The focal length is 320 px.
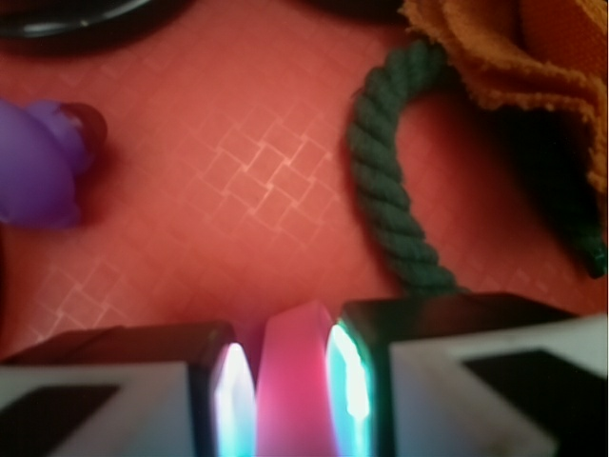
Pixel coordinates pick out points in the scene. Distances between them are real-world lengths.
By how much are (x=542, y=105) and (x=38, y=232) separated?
0.402ft

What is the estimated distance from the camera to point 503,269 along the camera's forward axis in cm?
9.0

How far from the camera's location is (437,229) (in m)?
0.089

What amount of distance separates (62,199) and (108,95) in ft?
0.116

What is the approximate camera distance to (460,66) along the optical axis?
7.6 centimetres

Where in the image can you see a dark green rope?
[389, 189]

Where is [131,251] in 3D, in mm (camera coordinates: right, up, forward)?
(-40, -5, 79)

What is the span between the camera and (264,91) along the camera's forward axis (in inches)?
3.39

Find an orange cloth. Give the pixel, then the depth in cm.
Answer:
(514, 48), 7.6 cm

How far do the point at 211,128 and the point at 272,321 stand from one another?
0.176 feet

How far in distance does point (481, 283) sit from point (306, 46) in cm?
8.6

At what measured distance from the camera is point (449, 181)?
90mm

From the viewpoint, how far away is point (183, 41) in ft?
0.277

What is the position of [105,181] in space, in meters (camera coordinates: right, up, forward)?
(-0.048, 0.013, 0.079)

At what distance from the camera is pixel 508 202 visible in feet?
0.302

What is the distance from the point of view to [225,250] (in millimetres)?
81
